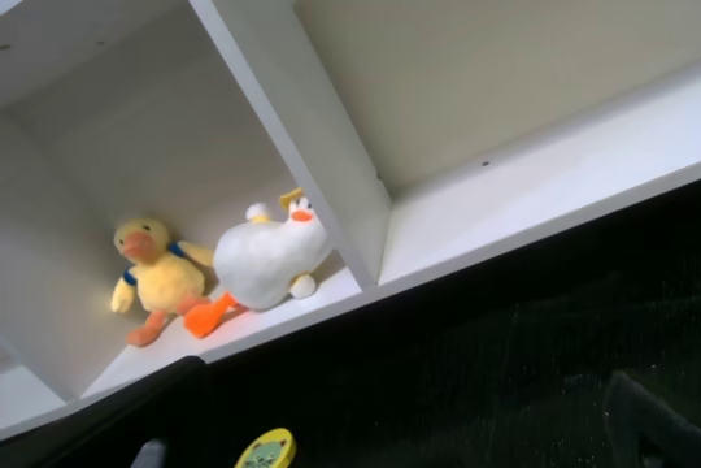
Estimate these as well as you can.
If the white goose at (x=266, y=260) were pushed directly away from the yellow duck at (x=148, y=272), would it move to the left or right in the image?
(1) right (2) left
(1) right
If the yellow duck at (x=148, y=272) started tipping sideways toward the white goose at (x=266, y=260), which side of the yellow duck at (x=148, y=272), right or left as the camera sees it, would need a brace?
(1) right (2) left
(1) right
